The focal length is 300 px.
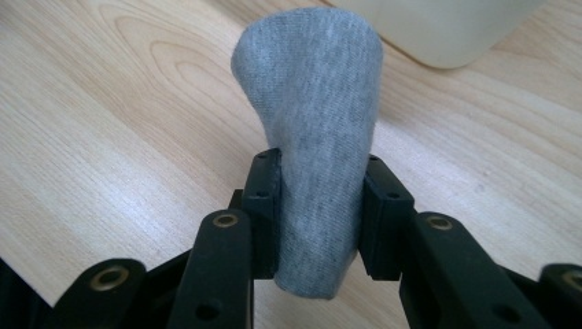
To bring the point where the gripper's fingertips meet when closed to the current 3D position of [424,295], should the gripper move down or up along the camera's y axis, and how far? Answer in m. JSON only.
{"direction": "down", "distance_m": 0.021}

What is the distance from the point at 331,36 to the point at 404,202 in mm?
48

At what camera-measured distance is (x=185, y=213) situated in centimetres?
15.7

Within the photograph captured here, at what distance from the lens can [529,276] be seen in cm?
14.6

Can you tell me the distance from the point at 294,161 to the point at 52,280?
15.2 cm

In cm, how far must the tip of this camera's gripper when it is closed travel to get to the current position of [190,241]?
8.1

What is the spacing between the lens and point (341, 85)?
0.269 feet

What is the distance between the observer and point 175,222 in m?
0.156

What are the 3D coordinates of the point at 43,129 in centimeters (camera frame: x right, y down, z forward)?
(-14.1, -2.0, 16.9)

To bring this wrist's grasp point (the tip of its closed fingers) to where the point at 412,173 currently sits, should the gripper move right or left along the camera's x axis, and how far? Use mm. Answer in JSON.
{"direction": "right", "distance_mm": 56}

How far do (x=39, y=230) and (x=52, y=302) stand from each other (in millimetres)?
38

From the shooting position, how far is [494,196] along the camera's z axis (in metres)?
0.155

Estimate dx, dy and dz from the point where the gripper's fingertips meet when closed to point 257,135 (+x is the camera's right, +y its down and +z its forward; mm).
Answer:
(-27, -23, 52)

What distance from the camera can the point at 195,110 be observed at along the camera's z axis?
0.169 metres

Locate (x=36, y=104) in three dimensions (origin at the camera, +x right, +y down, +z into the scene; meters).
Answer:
(-0.148, -0.035, 0.172)

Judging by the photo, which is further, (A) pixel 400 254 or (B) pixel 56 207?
(B) pixel 56 207

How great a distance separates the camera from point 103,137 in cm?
16.7

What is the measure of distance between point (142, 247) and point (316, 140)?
0.121m

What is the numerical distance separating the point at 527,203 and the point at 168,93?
204mm

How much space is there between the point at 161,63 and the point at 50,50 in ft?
0.231

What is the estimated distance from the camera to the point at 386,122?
0.539ft

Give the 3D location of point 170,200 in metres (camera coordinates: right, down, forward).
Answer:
(-0.064, 0.019, 0.158)

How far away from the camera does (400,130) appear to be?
163 millimetres

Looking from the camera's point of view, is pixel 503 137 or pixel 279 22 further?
pixel 503 137
